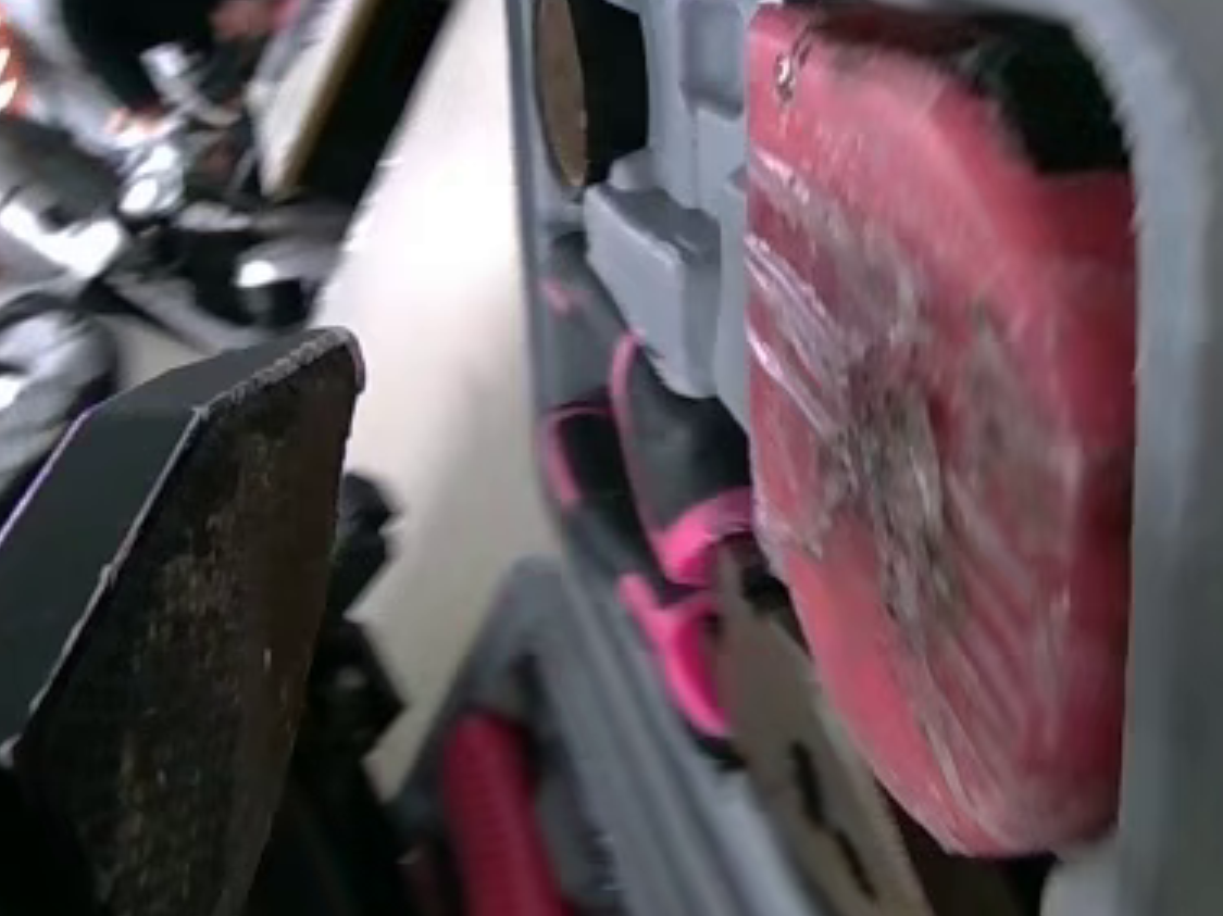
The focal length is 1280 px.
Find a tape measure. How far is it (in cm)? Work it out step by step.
Location: (927, 422)
Edges: (940, 11), (940, 842)
Apparent size = 842 - 11 = 831 px
Actual size ≈ 5.3 cm
Distance = focal length × actual size / apparent size = 1280 × 5.3 / 831 = 8.2 cm
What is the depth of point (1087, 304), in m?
0.06
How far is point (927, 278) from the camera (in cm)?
7.4
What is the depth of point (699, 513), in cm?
17.2
